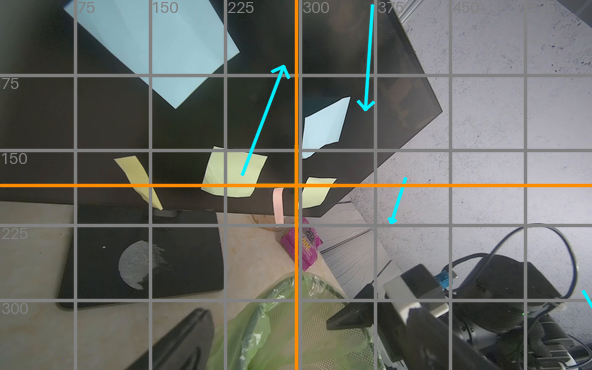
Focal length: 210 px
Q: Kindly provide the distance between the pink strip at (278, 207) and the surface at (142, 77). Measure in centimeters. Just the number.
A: 26.9
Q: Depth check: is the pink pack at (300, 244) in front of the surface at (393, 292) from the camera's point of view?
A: Nope.
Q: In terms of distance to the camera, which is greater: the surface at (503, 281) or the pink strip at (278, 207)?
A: pink strip at (278, 207)
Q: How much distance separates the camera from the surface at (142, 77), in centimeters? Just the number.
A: 17.0
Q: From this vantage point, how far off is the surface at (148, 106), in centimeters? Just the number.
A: 19.0
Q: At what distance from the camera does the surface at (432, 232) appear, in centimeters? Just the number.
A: 69.2
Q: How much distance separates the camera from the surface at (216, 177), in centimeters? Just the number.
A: 29.2
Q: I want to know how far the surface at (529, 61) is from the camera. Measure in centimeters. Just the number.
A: 54.5
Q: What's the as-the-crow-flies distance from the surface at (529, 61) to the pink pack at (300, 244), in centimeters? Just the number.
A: 78.1
